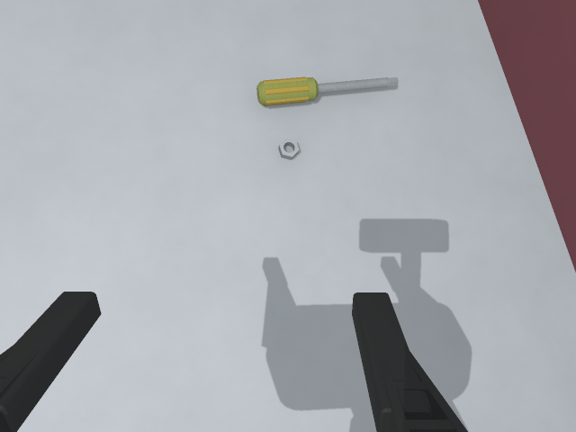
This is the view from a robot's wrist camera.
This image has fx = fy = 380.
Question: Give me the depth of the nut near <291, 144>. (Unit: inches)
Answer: Close to 13.5 inches.

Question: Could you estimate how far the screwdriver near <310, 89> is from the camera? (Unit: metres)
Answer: 0.341 metres, roughly.

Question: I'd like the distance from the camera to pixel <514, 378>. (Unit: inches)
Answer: Approximately 13.1 inches.

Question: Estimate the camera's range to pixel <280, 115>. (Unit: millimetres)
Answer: About 353 millimetres.

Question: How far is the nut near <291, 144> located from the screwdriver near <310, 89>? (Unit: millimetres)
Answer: 52 millimetres or so.

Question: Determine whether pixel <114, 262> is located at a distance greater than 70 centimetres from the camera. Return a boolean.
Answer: false

